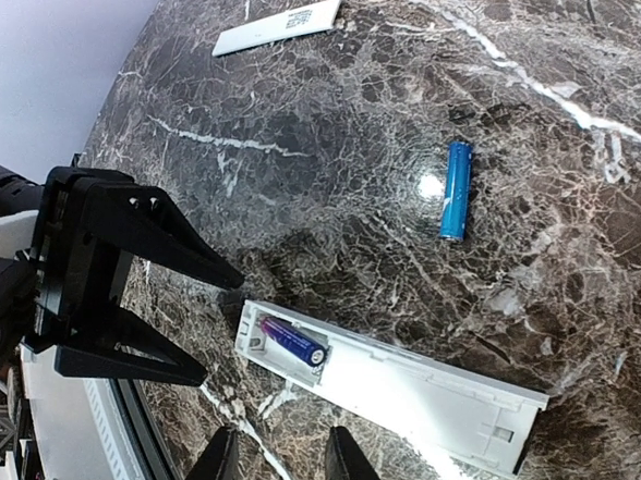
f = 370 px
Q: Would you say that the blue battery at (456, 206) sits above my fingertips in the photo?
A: Yes.
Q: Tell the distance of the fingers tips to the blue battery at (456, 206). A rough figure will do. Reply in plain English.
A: The separation between the fingertips and the blue battery at (456, 206) measures 4 inches.
